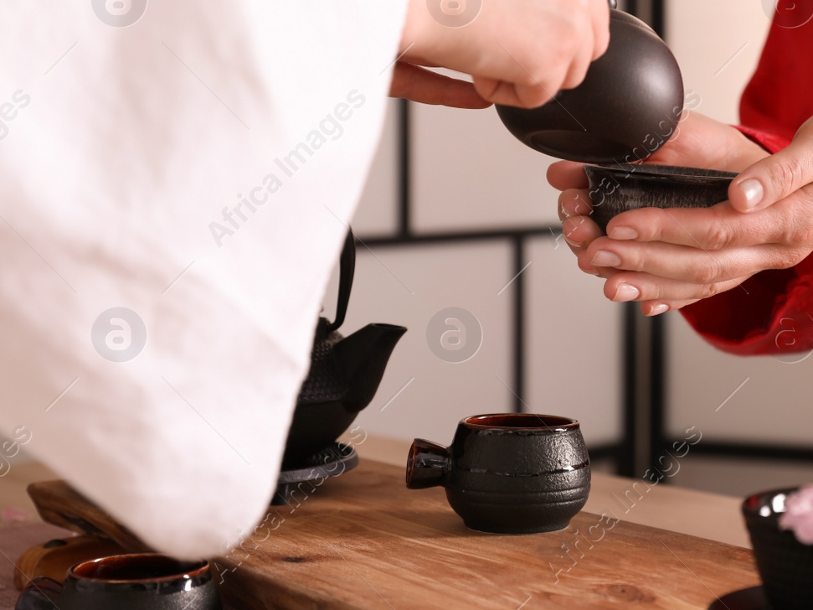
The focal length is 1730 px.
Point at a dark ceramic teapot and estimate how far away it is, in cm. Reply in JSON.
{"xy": [340, 373], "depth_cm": 108.7}
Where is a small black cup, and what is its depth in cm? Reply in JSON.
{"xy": [508, 472], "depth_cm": 98.4}
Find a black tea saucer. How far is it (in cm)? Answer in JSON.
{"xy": [314, 471], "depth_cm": 105.3}
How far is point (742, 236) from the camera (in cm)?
98.9
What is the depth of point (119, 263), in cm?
71.9
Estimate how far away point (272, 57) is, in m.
0.73
